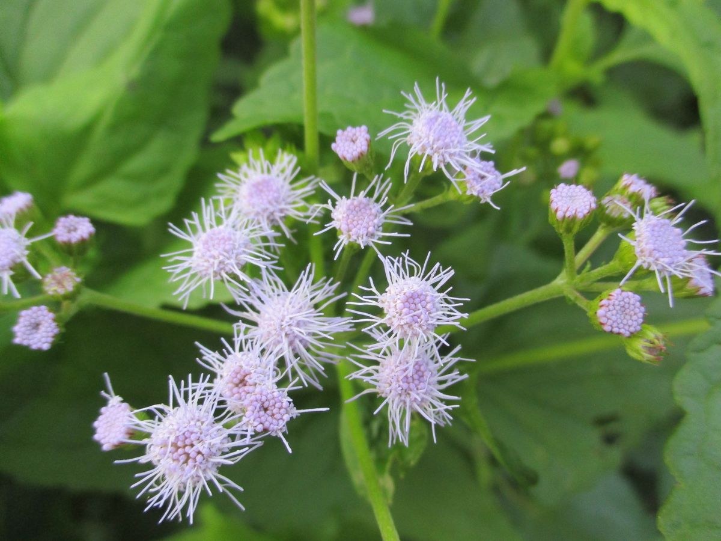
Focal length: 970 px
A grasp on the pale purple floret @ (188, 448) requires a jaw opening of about 12 millimeters.
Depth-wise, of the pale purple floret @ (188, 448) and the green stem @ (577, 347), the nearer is the pale purple floret.
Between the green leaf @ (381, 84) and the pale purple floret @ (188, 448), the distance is 44 millimeters.
